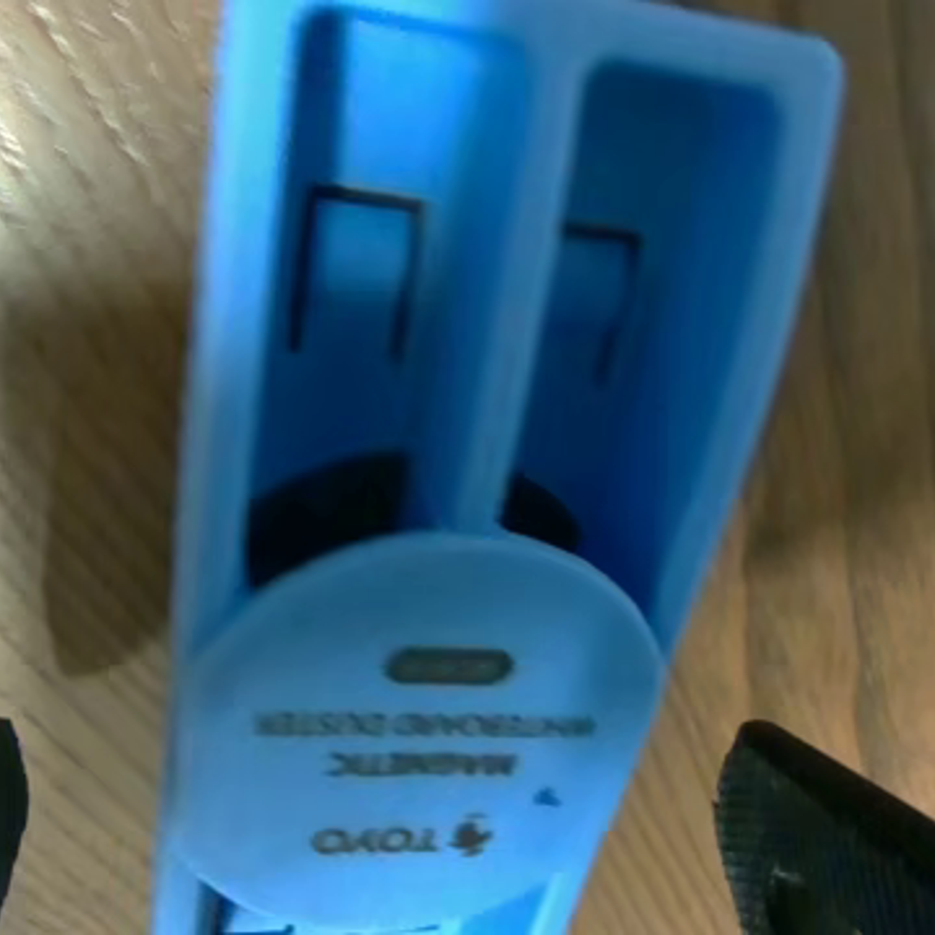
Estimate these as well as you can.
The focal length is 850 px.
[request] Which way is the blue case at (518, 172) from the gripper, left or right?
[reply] right
